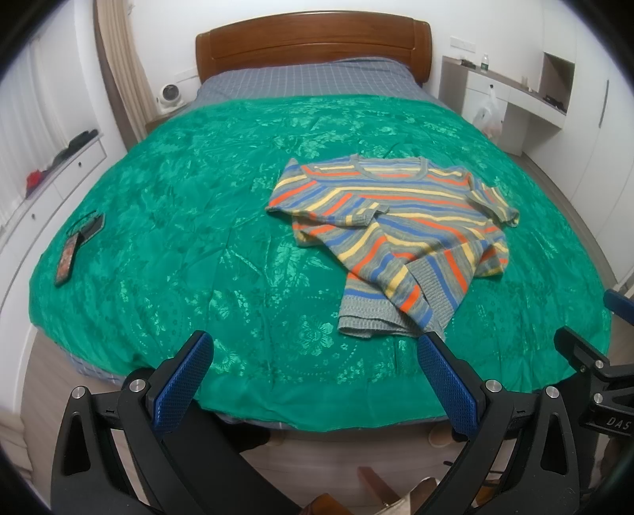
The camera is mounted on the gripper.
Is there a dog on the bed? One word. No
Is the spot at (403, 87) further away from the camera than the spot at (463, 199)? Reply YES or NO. YES
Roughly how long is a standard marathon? A standard marathon is about 42.2 km long.
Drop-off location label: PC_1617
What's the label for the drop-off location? The drop-off location label is PC_1617.
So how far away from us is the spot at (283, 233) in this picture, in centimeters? ~37.0 cm
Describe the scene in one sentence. A striped long-sleeved sweater lies on a green patterned cover on a bed in a bedroom, with blue-padded gripper jaws in the foreground.
